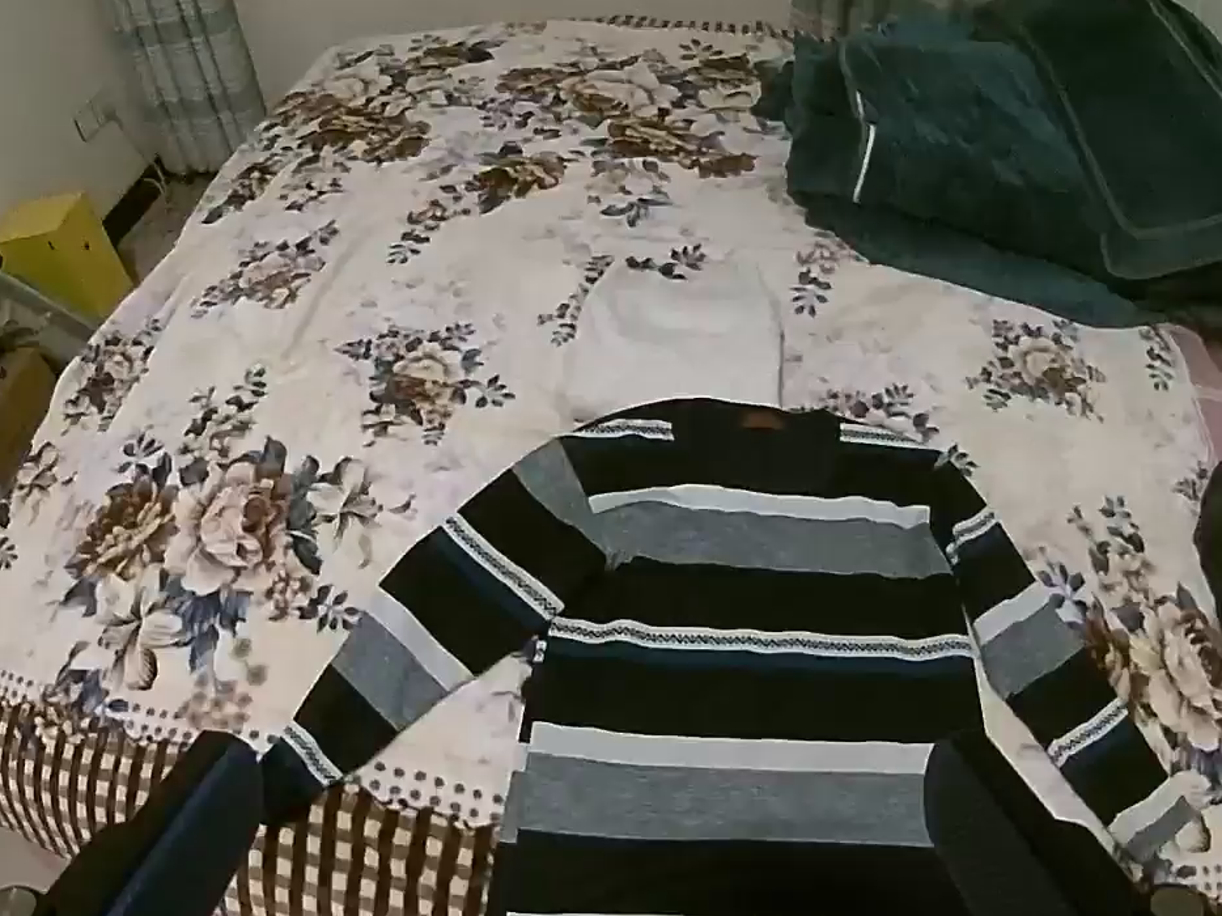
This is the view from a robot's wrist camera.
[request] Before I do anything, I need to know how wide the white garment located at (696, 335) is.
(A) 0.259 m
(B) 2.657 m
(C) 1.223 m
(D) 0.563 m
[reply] A
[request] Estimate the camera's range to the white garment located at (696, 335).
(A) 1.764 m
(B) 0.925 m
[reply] B
